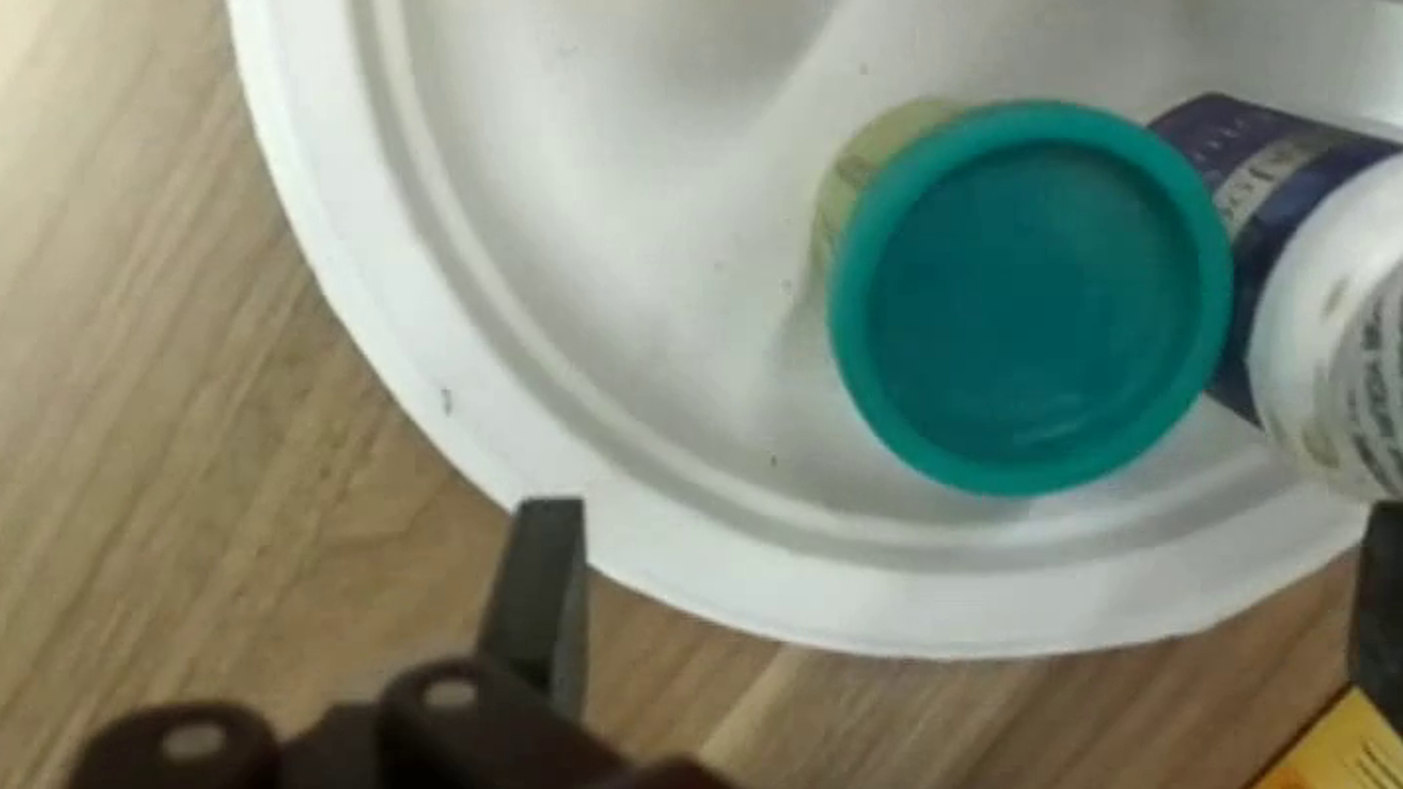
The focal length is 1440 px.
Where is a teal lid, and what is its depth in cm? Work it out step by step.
Location: (1036, 250)
Endpoints: (848, 388), (1210, 207)
Apparent size = √((1210 - 848)² + (388 - 207)²) = 405 px
Physical size ≈ 5.0 cm
Distance from the camera = focal length · physical size / apparent size = 1440 · 5.0 / 405 = 17.8 cm
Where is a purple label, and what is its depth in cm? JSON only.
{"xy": [1272, 158], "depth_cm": 18.9}
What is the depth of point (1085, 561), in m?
0.23
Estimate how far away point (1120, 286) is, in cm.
18.4
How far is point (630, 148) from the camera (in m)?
0.22
